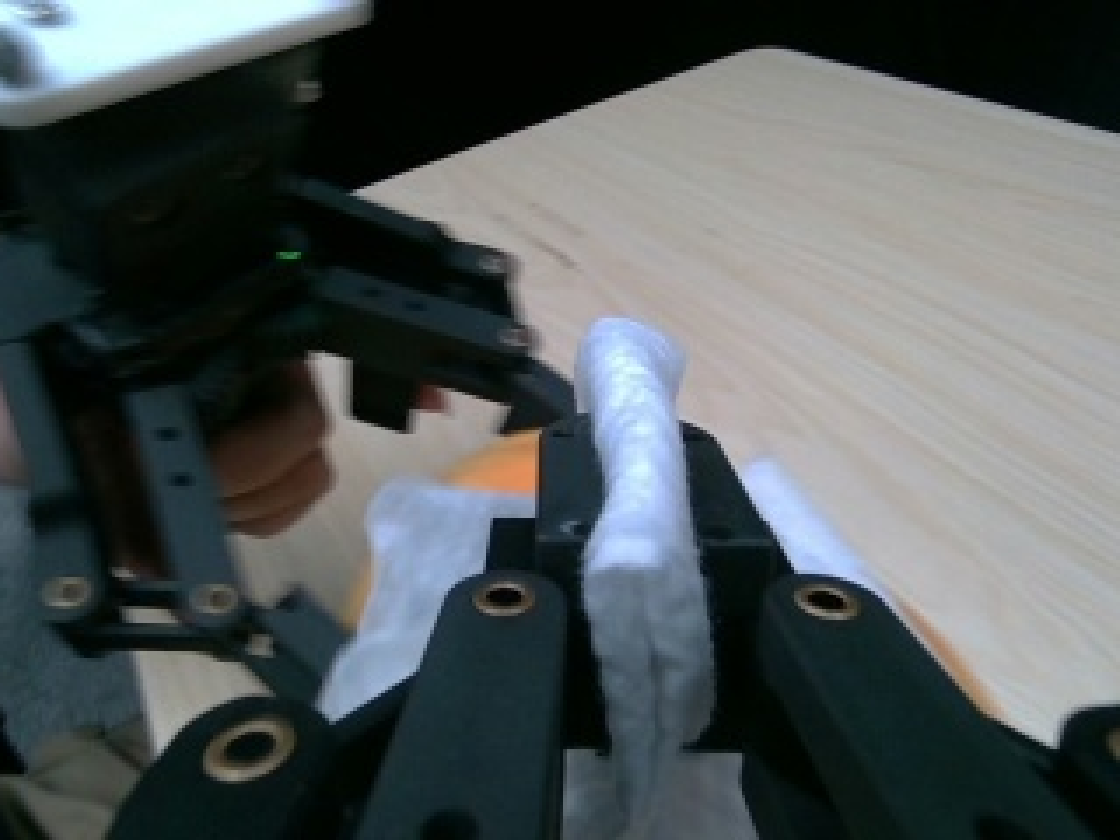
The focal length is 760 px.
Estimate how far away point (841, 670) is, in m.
0.060
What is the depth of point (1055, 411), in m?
0.298
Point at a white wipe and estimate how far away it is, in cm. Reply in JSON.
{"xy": [642, 568], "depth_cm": 7.1}
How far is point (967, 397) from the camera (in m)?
0.310
